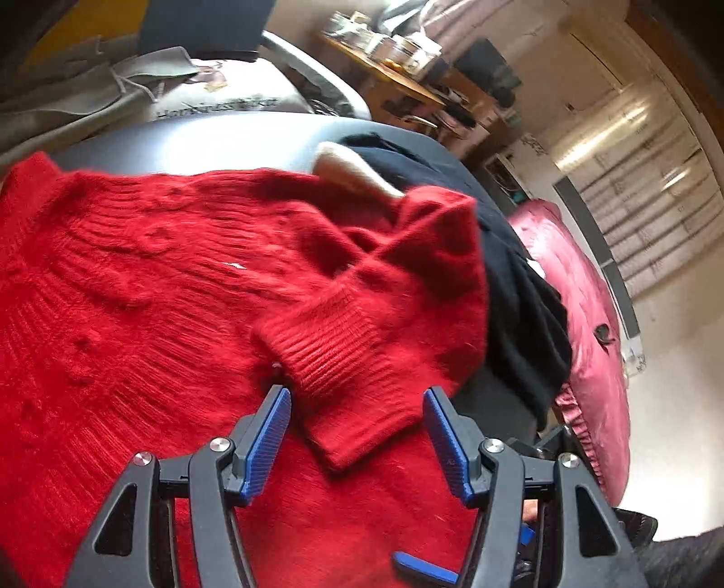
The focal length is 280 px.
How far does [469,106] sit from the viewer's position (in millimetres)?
1358

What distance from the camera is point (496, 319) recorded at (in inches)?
10.48

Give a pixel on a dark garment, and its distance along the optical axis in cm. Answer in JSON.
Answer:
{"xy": [521, 290], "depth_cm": 27.6}

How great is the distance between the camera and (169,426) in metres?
0.10

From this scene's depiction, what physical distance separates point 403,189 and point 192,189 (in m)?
0.19

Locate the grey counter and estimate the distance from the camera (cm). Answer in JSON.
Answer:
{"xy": [190, 140], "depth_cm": 19.6}

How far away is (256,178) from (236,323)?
0.12m

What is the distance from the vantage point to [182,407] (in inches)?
4.36

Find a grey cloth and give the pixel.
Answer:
(83, 97)

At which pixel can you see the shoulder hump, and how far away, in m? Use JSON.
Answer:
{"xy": [435, 235], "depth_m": 0.199}

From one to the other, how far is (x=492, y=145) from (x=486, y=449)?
2.75m

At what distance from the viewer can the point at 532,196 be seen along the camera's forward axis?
2.04 metres

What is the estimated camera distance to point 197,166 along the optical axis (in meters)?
0.19

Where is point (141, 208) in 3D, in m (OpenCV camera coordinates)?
(-0.143, -0.070, 0.135)

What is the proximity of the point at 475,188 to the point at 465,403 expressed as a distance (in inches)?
17.42

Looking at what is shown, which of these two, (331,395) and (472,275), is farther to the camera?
(472,275)

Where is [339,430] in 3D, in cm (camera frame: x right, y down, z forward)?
(-0.8, 6.0, 13.3)

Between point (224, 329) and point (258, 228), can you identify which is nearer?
point (224, 329)

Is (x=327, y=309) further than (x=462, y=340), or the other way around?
(x=462, y=340)

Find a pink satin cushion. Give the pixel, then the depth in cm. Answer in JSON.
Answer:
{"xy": [584, 317], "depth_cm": 88.1}

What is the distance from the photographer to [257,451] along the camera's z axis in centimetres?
7.5

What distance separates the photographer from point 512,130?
1.90 meters
